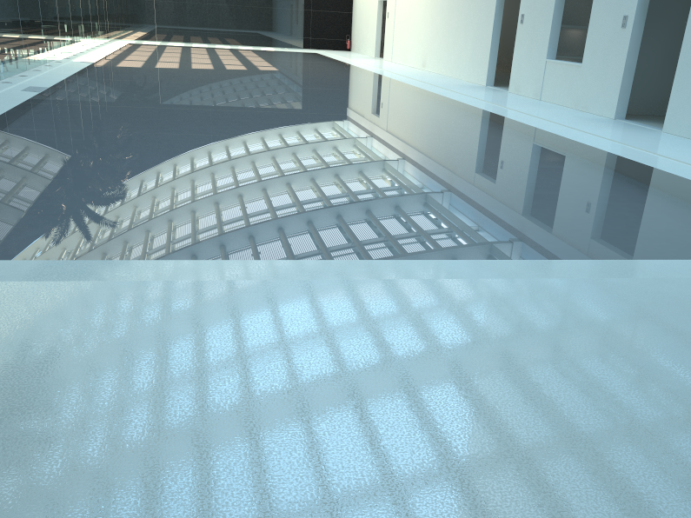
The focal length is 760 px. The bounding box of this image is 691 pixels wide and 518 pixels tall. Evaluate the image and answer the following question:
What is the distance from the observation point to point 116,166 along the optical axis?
8.40 metres

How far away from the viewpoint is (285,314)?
422 centimetres

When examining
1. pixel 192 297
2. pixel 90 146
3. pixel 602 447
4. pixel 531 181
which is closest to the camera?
pixel 602 447

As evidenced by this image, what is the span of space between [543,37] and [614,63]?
11.7 ft

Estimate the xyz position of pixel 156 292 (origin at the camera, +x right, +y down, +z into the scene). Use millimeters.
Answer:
(-1098, 197, 4461)

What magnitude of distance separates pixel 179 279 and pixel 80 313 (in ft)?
2.69

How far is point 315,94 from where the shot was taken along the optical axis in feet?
58.7

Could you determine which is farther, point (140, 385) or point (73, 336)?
point (73, 336)

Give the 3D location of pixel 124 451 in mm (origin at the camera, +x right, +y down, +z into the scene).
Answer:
(-818, 702, 2729)

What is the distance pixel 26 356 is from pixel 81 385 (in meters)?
0.43

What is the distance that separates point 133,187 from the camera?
744 cm

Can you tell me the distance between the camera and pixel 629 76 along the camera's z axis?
15.6m

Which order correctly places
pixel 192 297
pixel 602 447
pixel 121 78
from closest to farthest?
pixel 602 447
pixel 192 297
pixel 121 78

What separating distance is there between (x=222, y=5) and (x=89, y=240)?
36.0 meters

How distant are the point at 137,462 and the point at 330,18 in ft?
135

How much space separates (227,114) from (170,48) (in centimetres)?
2329

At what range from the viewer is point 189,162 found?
8837 millimetres

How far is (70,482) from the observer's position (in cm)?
251

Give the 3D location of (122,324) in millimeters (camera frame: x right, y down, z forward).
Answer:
(-1156, 339, 3949)

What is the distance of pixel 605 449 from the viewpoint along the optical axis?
2915 mm

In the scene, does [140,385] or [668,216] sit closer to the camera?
[140,385]

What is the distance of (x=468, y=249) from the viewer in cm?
593

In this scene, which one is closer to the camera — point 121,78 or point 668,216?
point 668,216
